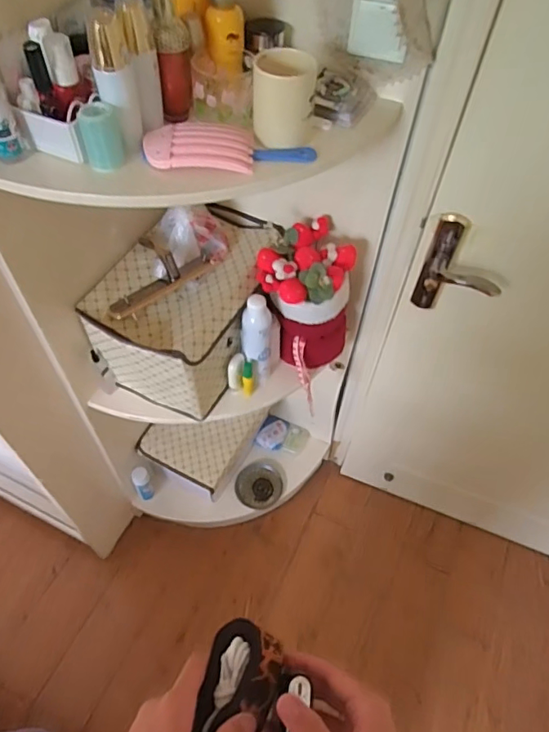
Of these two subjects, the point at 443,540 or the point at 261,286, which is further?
the point at 443,540

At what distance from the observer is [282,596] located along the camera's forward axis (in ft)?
5.007

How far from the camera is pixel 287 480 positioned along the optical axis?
1.603m

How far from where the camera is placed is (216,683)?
0.436 metres

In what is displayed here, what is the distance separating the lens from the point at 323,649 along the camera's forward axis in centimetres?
145.9

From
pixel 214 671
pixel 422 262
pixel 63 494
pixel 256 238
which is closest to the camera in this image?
pixel 214 671

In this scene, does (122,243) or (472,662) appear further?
(472,662)

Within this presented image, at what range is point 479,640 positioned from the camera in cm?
149.3

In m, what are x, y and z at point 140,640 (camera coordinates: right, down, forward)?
(-0.387, 0.791, 1.465)

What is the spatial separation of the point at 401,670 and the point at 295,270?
3.916 ft

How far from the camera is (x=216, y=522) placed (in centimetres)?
151.8

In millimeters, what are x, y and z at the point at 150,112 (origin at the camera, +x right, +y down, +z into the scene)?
(-161, -331, 664)

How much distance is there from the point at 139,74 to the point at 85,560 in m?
1.382

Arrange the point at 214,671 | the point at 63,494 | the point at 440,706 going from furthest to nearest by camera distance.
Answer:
the point at 63,494
the point at 440,706
the point at 214,671

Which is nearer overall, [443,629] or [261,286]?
[261,286]

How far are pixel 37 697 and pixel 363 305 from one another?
1.326 metres

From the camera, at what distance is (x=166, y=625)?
4.886 ft

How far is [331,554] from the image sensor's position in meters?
1.606

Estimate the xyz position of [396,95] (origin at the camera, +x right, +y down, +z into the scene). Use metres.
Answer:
(0.186, -0.414, 0.778)

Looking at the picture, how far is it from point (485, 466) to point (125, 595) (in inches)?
45.15

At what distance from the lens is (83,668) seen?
4.616 ft

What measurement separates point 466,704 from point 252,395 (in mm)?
1076

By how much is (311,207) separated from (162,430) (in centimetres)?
76.7
